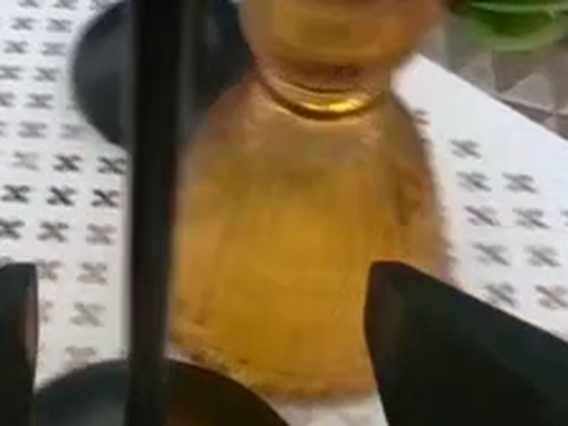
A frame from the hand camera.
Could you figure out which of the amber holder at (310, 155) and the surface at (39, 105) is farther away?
the surface at (39, 105)
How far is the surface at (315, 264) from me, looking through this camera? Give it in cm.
The camera is 15.7 cm from the surface at (315, 264).
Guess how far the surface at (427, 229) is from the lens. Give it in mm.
About 165 mm.
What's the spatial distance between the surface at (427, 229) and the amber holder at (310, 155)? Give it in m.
Approximately 0.030 m.
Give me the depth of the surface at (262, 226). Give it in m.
About 0.156 m from the camera.
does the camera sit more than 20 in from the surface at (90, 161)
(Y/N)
N.
